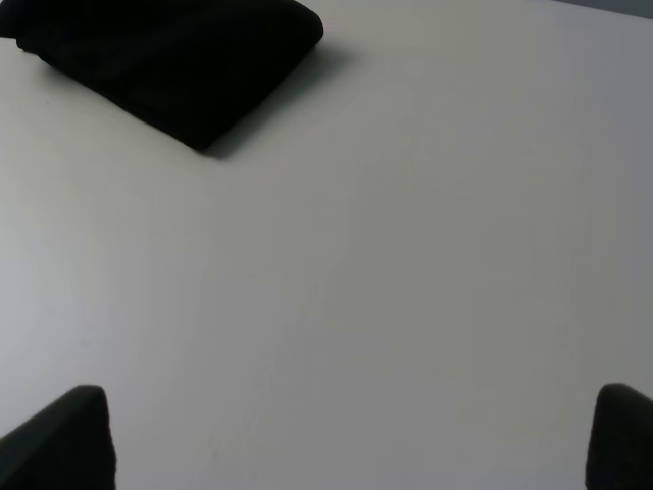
Where along the depth axis is the surface at [407, 401], counting from the camera (inches)? Round it.
14 inches.
Which one is closer up, the surface at [503, 398] or the surface at [232, 242]?
The surface at [503, 398].
Next, the distance between the surface at [232, 242] and the surface at [465, 126]. Answer in inches. Round it.
8 inches.
is the surface at [124, 200] further away than 8.6 inches from cam
Yes.
Estimate depth: the surface at [465, 126]. Answer in inches. Round it.
19 inches.
How far away from the viewer does the surface at [290, 120] sit (inches)? Round it.
20 inches.
